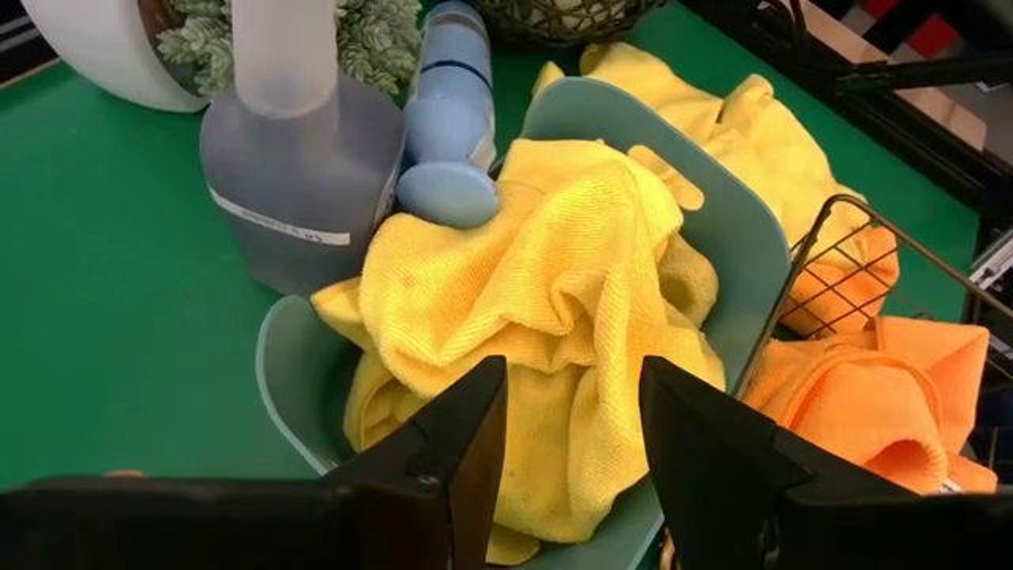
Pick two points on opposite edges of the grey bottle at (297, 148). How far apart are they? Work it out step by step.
Actual span ≈ 9.1 cm
Endpoints: (201, 148), (401, 148)
Apparent span = 401 - 201 = 200 px
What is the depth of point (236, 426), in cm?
30.1
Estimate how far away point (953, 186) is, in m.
0.582
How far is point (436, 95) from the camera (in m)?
0.312
